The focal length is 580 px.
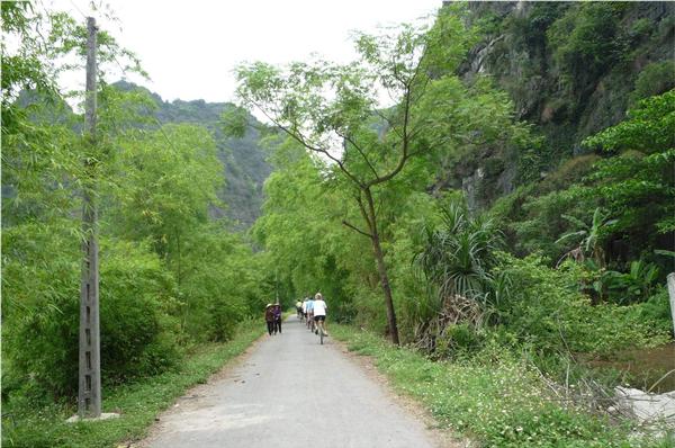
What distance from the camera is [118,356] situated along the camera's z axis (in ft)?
37.8

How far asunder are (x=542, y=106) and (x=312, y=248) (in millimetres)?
16895

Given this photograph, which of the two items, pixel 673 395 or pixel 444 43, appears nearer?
pixel 673 395

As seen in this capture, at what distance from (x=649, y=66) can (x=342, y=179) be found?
16228mm

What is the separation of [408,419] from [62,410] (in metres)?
6.14

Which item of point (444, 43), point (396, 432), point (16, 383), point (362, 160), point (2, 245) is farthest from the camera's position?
point (362, 160)

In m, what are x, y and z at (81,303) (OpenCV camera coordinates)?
(-3.87, 1.20, 8.70)

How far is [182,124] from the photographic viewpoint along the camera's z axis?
2100 centimetres

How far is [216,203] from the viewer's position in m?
20.5

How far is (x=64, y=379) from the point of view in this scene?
34.4 ft

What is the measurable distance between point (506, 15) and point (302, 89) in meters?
29.9

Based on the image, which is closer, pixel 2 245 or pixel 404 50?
pixel 2 245

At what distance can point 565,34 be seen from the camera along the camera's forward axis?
32469 mm

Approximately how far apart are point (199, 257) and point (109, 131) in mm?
10471

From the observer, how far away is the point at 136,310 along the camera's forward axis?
1121 cm

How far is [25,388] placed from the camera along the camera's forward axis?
10.9 meters

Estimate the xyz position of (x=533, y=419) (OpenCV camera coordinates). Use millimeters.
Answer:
(2160, 2148, 6332)

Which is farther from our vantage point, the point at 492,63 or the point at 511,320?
the point at 492,63

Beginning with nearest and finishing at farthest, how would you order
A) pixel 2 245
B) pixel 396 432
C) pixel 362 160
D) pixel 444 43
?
pixel 2 245 → pixel 396 432 → pixel 444 43 → pixel 362 160

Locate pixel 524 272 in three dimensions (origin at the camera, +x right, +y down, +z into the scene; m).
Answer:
(4.15, 1.08, 12.75)

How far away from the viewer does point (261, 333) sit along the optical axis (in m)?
30.2

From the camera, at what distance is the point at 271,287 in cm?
5091

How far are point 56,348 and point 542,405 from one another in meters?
8.16
